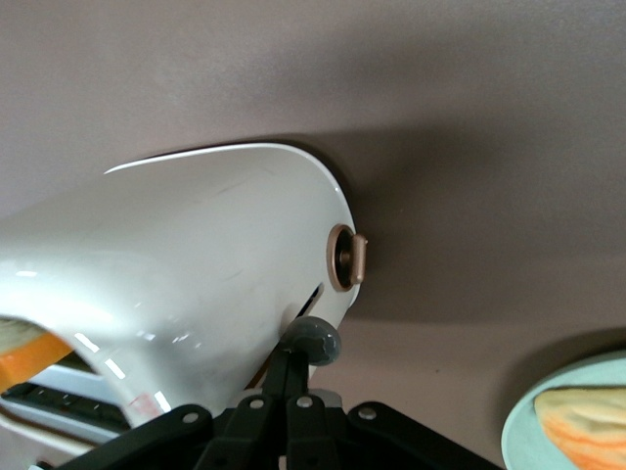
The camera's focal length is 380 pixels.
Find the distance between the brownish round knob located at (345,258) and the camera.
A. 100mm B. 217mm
B
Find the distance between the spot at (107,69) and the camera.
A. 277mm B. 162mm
A
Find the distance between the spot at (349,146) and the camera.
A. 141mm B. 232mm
B
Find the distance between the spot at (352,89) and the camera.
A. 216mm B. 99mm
A
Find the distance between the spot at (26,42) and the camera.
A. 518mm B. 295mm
B
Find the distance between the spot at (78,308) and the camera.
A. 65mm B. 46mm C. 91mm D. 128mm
D
